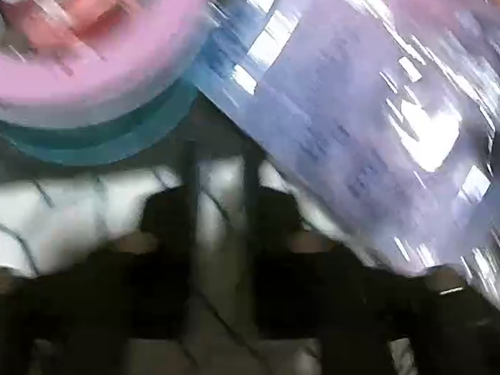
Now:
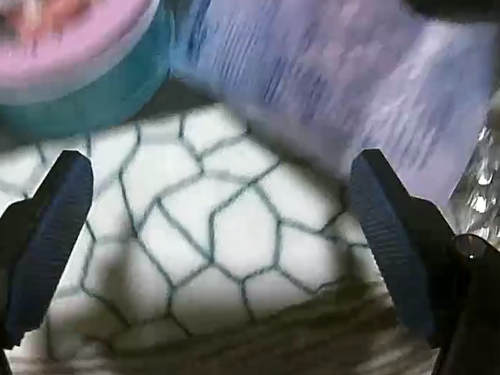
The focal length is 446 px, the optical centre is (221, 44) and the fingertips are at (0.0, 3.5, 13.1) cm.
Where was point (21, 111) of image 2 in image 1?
[22, 133]
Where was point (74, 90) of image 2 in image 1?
[95, 122]
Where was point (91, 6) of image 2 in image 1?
[120, 18]
